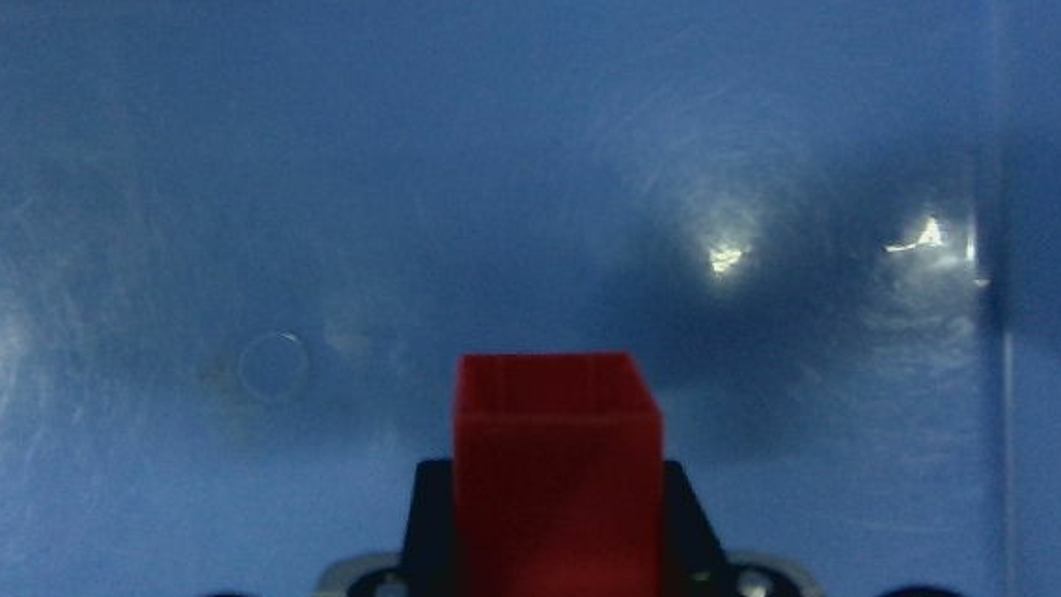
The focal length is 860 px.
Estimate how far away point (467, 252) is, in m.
0.188
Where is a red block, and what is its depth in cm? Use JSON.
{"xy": [558, 472], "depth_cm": 13.1}
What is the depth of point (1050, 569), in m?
0.197
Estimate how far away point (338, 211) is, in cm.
18.6
